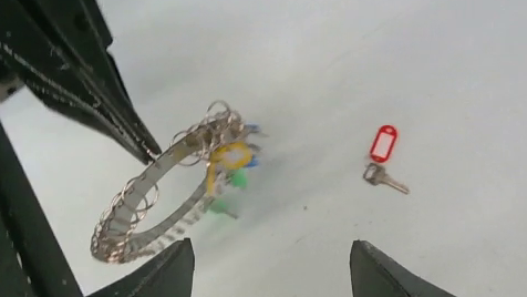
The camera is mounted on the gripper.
whats the distance to the red-tagged key at (382, 149) from the gripper fingers
No need to be exact. Tell me briefly.
Distance from the fingertips to the red-tagged key at (382, 149): 37cm.
